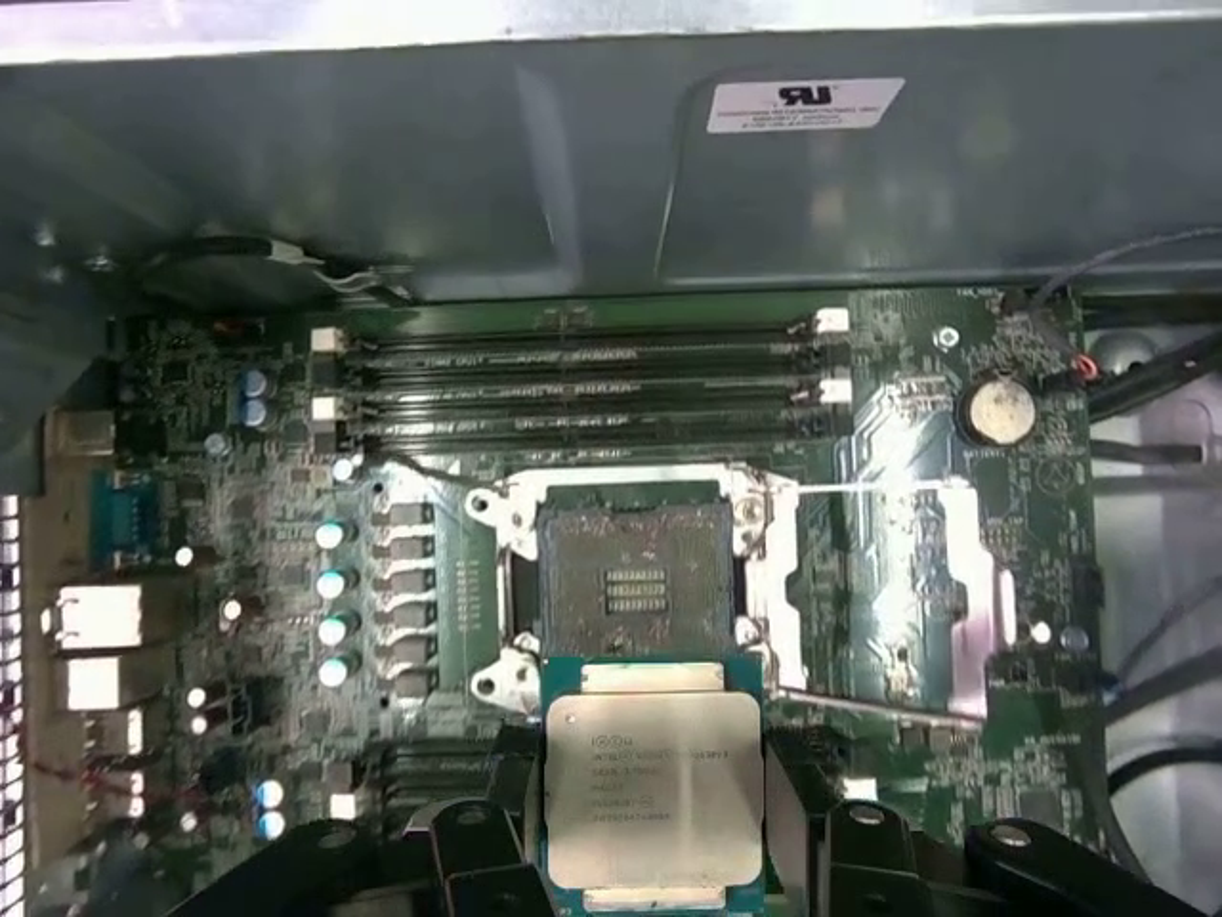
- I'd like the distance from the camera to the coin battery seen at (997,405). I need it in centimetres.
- Looks like 23.0 cm.
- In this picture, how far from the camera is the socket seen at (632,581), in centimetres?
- Its depth is about 23.2 cm.
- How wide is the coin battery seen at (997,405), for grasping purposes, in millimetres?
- Looks like 24 mm.
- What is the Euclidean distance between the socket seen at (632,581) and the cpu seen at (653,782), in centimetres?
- Around 8.6 cm.
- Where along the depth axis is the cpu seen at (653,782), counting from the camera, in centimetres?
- Roughly 15.1 cm from the viewpoint.
